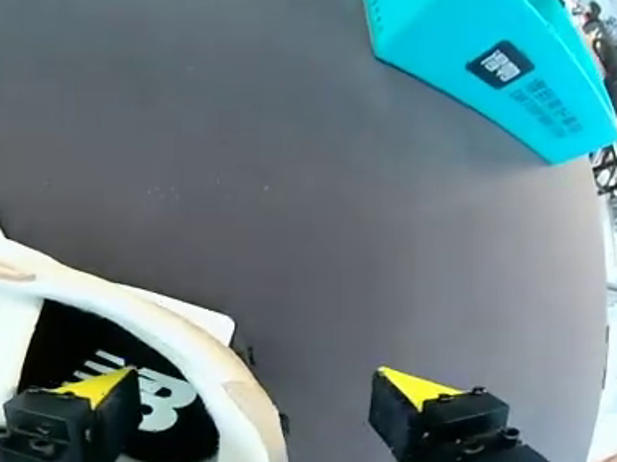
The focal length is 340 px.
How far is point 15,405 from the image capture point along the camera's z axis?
0.170 ft

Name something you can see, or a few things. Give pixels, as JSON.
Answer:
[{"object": "black insole", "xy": [80, 361]}]

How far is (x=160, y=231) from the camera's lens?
172mm

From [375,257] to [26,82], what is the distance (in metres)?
0.262

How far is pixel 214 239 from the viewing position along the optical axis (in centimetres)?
18.4

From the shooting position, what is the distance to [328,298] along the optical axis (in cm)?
20.9

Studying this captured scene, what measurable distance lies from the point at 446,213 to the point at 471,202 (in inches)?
1.68

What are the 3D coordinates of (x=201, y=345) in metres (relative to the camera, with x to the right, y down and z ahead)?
(-0.026, 0.028, 0.077)

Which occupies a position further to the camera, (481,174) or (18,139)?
(481,174)

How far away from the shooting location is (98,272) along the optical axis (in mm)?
153

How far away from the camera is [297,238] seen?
20.7cm

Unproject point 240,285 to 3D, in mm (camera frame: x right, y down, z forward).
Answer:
(-38, 30, 186)

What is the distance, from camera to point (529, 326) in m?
0.318

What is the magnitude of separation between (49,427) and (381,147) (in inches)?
10.16

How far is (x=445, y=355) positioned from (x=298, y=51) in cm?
26.4

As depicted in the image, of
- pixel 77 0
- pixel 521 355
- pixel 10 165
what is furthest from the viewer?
pixel 521 355

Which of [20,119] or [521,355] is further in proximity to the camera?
[521,355]

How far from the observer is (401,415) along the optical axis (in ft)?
0.292
